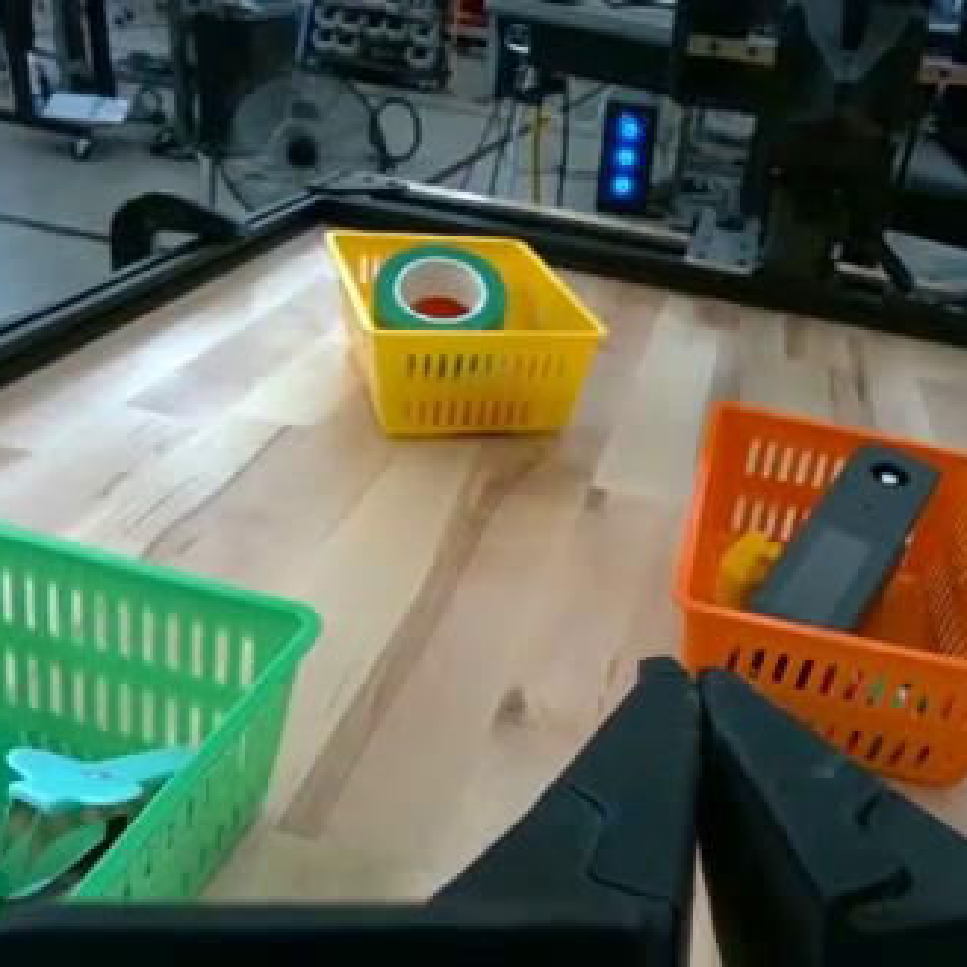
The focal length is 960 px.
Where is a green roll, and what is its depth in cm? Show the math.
Position in the image: (437, 281)
Edge pixels: (375, 287), (502, 287)
Size in the image = 502 - 375 = 127 px
Actual size ≈ 6.0 cm
Depth = focal length × actual size / size in the image = 960 × 6.0 / 127 = 45.4 cm
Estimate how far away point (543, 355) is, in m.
0.448
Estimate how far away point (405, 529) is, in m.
0.399
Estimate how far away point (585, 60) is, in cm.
98.6
